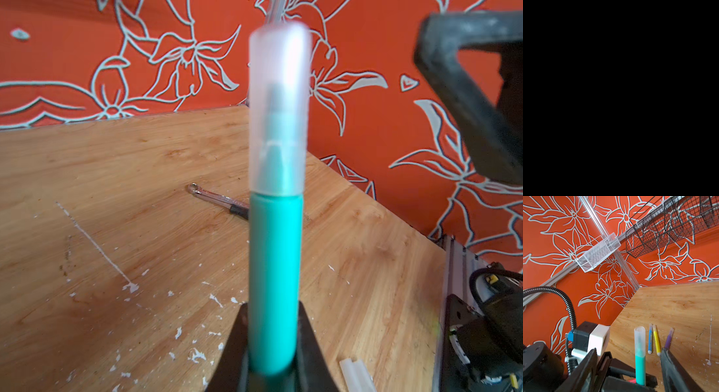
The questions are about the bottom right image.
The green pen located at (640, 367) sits 79 mm from the gripper's fingertips.
